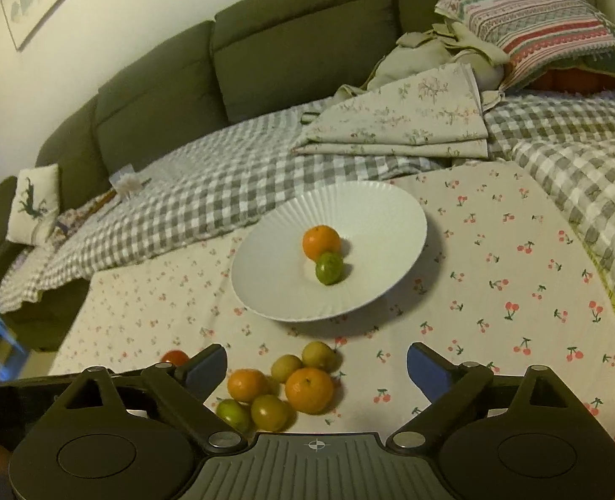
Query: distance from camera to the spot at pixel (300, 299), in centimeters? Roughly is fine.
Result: 31 centimeters
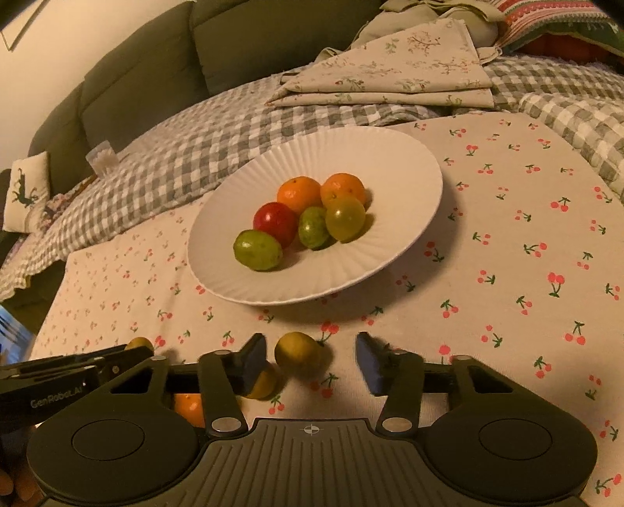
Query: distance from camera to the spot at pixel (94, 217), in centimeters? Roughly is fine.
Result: 43 centimeters
